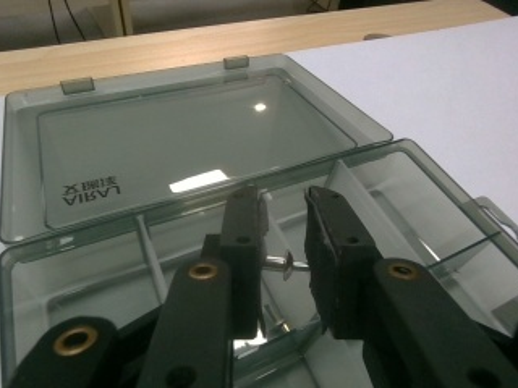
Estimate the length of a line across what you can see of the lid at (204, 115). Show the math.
True size ≈ 20.8 cm
Edge pixels: (3, 170), (323, 84)
Apparent size = √((323 − 3)² + (170 − 84)²) = 331 px
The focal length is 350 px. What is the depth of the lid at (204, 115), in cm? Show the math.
Distance = focal length × true size / apparent size = 350 × 20.8 / 331 = 22.0 cm
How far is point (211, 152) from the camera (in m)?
0.21
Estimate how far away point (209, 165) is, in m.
0.21
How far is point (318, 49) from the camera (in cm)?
31.6
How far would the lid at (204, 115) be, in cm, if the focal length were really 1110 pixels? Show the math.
Distance = focal length × true size / apparent size = 1110 × 20.8 / 331 = 69.8 cm
